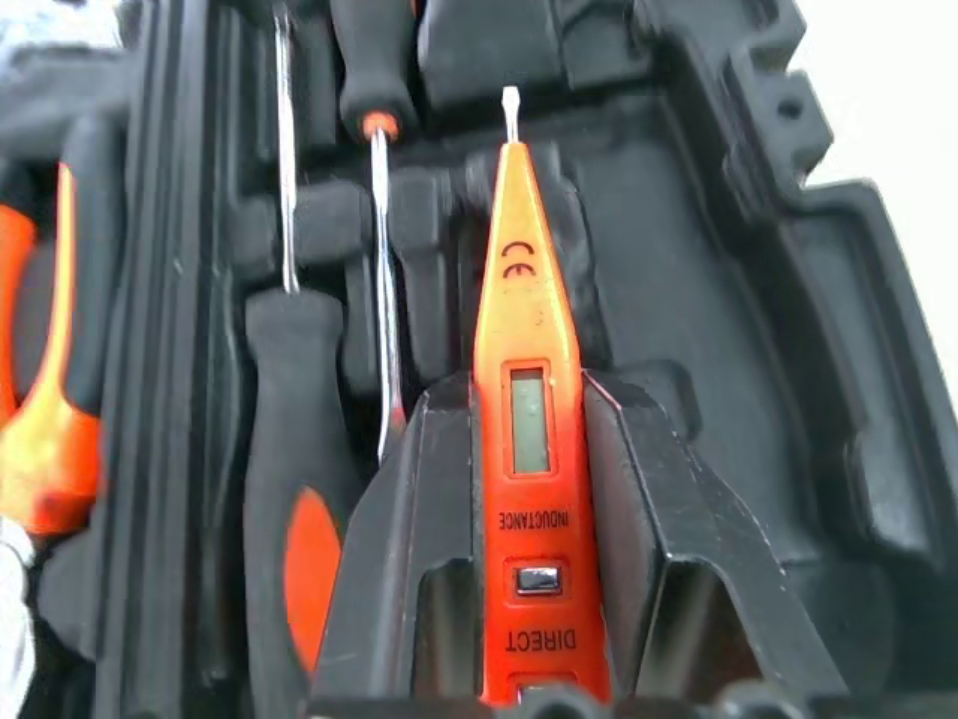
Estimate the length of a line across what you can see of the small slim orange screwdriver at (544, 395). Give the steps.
True size ~ 1.6 cm
Opposite edges: (478, 397), (583, 394)
Apparent size = sqrt((583 - 478)**2 + (397 - 394)**2) = 105 px
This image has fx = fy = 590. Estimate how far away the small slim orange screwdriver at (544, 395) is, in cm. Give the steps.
Depth = focal length * true size / apparent size = 590 * 1.6 / 105 = 9.0 cm
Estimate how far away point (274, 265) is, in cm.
13.7
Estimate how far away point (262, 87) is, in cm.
16.1
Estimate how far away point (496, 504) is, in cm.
8.1
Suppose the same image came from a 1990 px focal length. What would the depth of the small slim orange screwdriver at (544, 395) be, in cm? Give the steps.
Depth = focal length * true size / apparent size = 1990 * 1.6 / 105 = 30.3 cm
